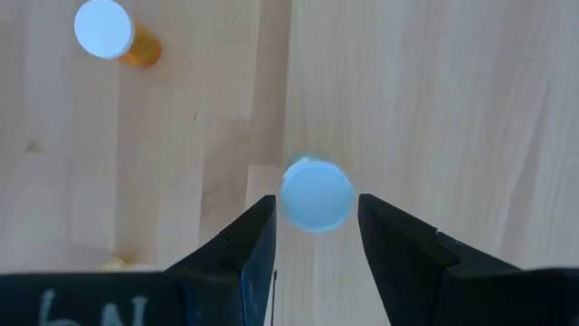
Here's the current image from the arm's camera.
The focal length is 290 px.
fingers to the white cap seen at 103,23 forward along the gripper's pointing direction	0.16 metres
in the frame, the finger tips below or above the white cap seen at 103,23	below
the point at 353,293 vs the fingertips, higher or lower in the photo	lower
